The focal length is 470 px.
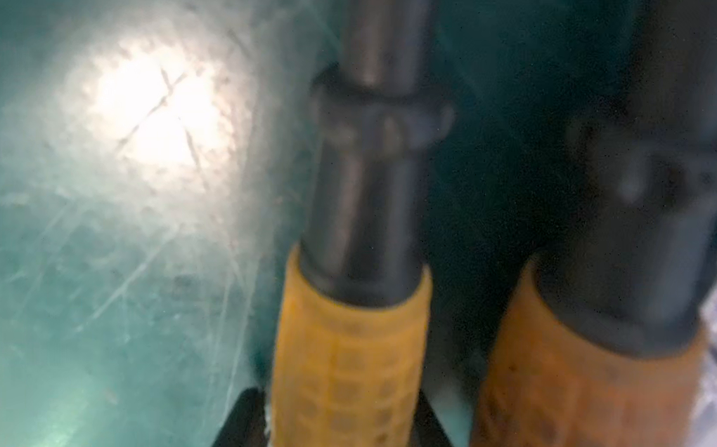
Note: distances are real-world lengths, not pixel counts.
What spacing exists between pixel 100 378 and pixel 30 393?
0.02 metres

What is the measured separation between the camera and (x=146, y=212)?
7.3cm

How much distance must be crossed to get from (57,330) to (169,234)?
0.122ft

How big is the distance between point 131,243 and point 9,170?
2.1 centimetres

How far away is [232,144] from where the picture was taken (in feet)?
0.21

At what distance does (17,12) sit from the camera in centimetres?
5.4

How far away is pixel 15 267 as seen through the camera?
0.08 metres

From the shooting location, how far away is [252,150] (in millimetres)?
66

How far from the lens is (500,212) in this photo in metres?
0.07

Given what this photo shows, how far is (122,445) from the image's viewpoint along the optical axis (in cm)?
11.4

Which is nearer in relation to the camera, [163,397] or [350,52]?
[350,52]

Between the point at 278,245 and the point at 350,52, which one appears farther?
the point at 278,245

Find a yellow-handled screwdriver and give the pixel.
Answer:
(354, 313)

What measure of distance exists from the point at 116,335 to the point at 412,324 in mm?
59

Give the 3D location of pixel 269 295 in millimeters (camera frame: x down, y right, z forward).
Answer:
(11, -16, 83)

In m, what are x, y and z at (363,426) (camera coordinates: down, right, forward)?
(0.028, 0.000, 0.074)

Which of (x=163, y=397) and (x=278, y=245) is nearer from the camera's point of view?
(x=278, y=245)

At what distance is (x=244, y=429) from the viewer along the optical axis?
0.08 metres
